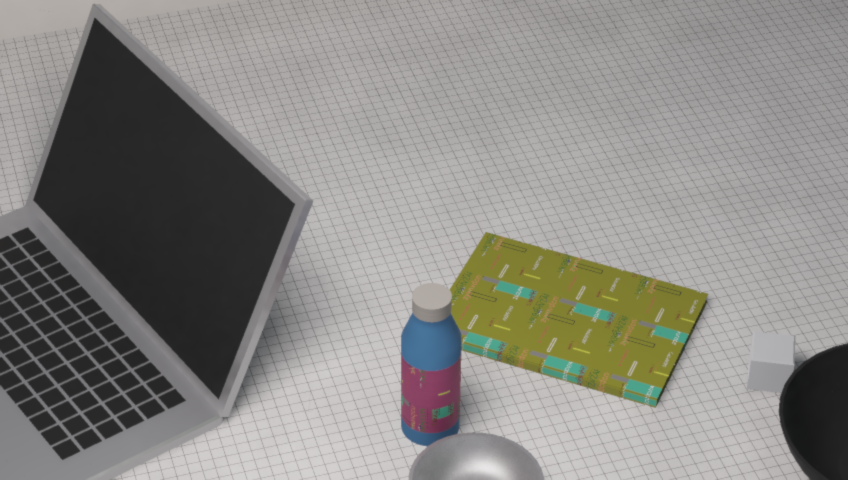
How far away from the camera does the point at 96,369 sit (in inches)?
68.02

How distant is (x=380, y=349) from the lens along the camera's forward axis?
1767 mm

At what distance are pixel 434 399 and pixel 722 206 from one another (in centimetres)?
39.8

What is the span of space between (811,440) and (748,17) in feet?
1.98

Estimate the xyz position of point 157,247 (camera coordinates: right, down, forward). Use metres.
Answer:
(-0.217, 0.006, 1.748)

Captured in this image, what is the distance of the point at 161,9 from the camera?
2.13 meters

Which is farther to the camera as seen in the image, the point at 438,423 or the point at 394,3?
the point at 394,3

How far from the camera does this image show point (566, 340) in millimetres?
1763

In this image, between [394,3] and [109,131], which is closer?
[109,131]

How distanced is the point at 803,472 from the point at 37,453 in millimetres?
587

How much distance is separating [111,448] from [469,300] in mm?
331

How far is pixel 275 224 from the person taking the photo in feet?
5.38

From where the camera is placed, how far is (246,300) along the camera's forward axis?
1.67 m

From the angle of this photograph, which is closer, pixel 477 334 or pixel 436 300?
pixel 436 300

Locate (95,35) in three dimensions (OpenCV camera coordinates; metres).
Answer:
(-0.277, -0.173, 1.809)

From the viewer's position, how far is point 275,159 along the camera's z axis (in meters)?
1.96

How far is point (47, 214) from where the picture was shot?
1.86 m

